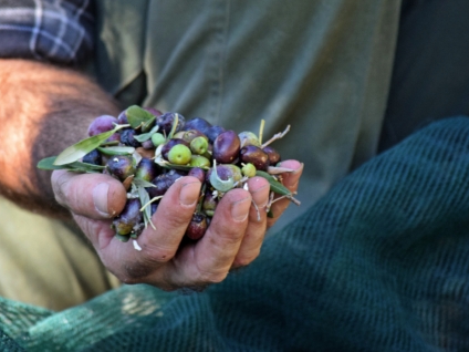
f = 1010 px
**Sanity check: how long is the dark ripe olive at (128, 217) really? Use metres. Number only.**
0.020

